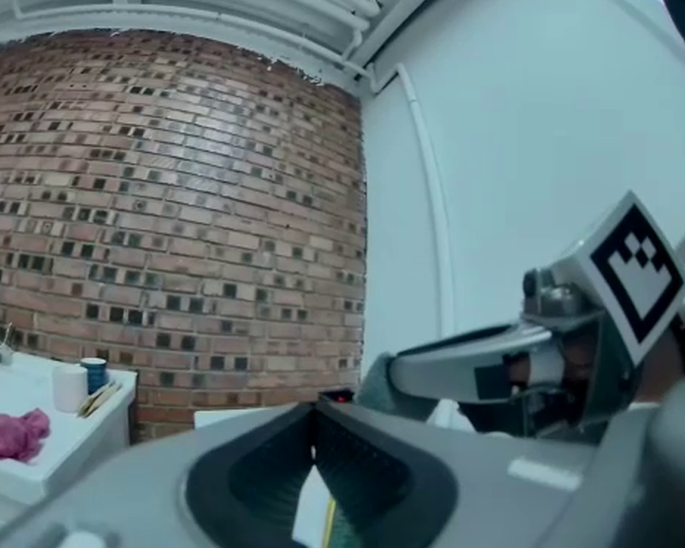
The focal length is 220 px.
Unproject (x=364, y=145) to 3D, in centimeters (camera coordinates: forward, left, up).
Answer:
(117.5, -13.9, 72.1)

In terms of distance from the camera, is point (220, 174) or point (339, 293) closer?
point (220, 174)

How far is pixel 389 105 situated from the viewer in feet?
3.40

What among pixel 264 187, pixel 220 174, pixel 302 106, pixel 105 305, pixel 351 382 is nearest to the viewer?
pixel 105 305

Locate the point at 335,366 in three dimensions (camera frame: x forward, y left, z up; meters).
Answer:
(0.832, 0.022, -0.364)

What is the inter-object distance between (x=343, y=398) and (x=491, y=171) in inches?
29.80

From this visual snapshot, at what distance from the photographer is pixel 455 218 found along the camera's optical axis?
0.69m

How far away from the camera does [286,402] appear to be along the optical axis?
2.265 feet

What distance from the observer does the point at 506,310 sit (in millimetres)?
524

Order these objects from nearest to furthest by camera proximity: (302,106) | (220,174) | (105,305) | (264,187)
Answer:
(105,305)
(220,174)
(264,187)
(302,106)

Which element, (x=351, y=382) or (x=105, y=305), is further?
(x=351, y=382)

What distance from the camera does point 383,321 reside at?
0.86 m

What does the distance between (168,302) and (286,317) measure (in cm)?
39.5

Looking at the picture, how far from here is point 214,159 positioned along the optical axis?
690mm

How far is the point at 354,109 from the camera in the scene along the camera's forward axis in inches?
47.69

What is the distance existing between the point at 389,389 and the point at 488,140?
828 mm

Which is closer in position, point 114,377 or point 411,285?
point 114,377

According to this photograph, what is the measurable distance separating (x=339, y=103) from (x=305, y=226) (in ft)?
2.85

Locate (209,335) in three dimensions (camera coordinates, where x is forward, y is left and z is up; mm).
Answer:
(590, 408, -188)

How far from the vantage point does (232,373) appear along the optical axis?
60.7 centimetres

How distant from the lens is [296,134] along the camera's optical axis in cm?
92.6

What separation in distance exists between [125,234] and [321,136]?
0.95 metres

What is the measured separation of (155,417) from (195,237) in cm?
59.0
